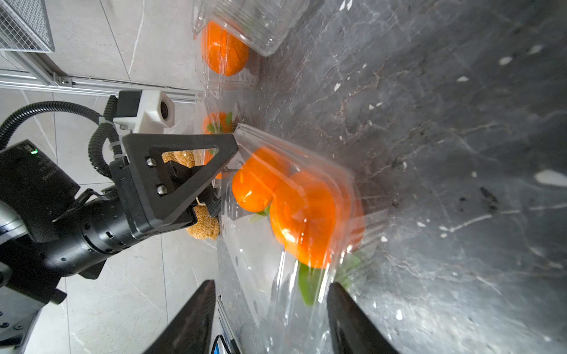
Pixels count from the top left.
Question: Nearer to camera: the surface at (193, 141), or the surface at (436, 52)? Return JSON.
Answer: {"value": "surface at (436, 52)"}

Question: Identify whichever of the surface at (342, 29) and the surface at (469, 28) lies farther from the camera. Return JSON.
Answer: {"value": "surface at (342, 29)"}

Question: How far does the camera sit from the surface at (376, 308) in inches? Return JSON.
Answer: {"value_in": 5.6}

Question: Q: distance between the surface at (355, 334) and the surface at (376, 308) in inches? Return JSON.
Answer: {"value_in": 3.8}

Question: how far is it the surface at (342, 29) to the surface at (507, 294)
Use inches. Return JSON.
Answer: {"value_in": 6.9}

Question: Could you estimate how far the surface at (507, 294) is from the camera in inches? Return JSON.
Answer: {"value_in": 3.4}

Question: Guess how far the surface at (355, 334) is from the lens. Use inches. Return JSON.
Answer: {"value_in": 2.7}

